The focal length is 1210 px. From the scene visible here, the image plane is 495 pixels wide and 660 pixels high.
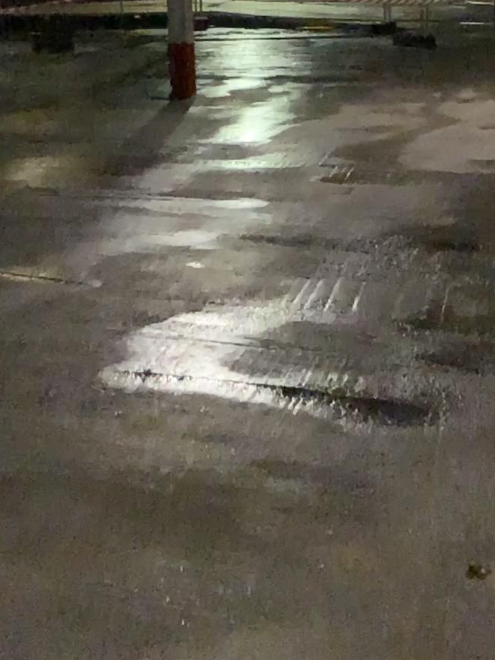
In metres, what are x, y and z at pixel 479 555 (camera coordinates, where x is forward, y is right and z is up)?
(2.75, 0.52, -0.50)

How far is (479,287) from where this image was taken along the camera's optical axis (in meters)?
4.84

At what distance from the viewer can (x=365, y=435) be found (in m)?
3.43

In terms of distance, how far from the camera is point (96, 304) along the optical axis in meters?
4.66

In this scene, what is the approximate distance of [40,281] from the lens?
4.95m

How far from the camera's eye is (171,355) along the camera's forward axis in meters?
4.10

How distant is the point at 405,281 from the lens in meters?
4.93

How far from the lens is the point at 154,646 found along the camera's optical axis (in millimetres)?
2421

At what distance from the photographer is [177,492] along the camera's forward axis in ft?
10.1

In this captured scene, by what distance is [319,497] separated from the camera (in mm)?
3047
